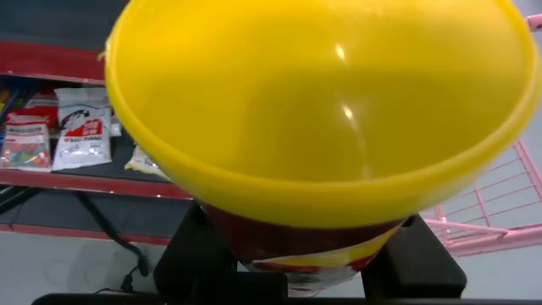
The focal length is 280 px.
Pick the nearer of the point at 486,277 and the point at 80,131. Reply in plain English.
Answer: The point at 80,131, it seems.
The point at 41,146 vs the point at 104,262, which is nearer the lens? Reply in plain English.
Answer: Pretty sure it's the point at 41,146.
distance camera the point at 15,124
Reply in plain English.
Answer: 28 in from the camera.
